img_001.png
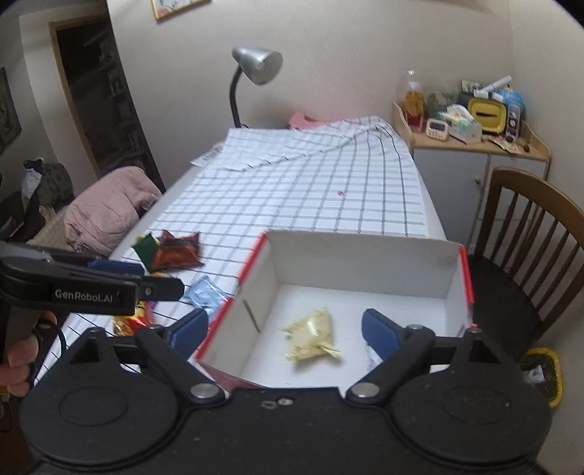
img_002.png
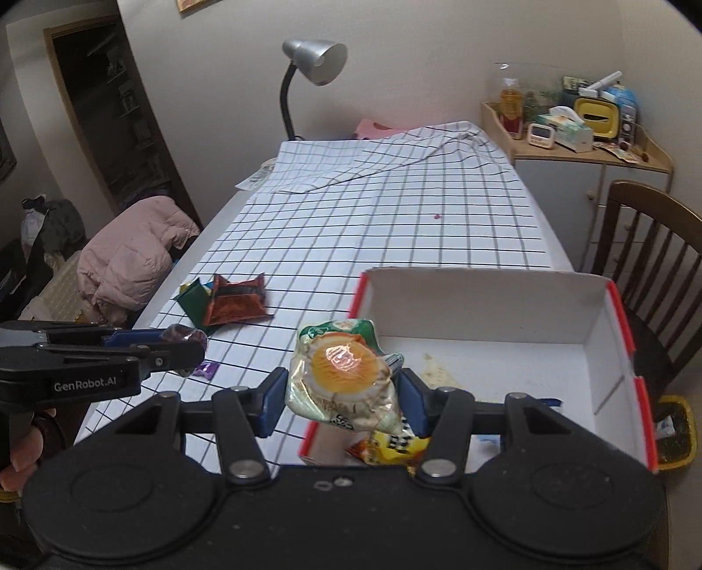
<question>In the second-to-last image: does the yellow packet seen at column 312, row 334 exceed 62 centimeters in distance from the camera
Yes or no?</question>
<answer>No.</answer>
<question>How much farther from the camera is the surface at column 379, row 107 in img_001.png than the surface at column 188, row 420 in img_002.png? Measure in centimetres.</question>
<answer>90 centimeters.</answer>
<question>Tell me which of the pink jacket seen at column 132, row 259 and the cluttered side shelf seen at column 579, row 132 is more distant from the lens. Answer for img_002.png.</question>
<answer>The pink jacket.</answer>
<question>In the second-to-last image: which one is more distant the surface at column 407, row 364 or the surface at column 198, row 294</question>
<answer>The surface at column 198, row 294.</answer>
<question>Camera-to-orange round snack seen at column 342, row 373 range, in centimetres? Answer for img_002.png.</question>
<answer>13 centimeters.</answer>
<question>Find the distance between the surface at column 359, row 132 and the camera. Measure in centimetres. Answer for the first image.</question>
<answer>86 centimeters.</answer>
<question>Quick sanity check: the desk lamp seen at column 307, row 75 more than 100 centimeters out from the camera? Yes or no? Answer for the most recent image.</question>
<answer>No.</answer>
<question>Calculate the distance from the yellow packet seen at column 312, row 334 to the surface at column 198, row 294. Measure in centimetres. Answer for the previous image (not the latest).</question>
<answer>21 centimeters.</answer>
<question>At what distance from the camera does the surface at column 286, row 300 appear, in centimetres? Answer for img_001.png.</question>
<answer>43 centimeters.</answer>
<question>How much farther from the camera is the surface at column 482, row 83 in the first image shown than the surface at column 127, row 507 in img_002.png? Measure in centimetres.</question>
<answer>73 centimeters.</answer>
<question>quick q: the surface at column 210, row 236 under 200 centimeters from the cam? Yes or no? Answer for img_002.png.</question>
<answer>Yes.</answer>
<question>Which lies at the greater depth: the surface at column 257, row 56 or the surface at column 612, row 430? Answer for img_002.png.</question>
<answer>The surface at column 257, row 56.</answer>
